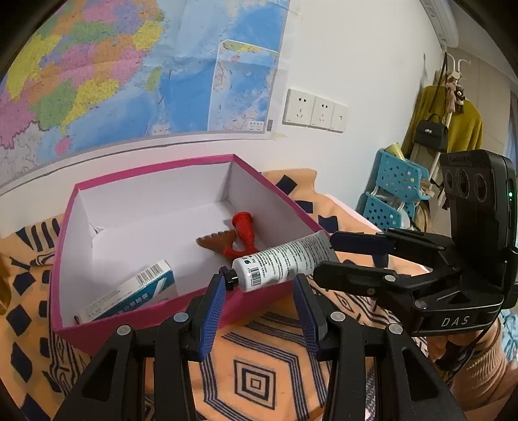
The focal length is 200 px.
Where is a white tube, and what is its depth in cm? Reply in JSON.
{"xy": [275, 265], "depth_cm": 13.3}
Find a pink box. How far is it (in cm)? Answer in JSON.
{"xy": [125, 221], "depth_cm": 29.7}
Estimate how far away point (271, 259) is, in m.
0.134
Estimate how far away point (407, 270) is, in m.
0.334
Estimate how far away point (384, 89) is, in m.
0.511
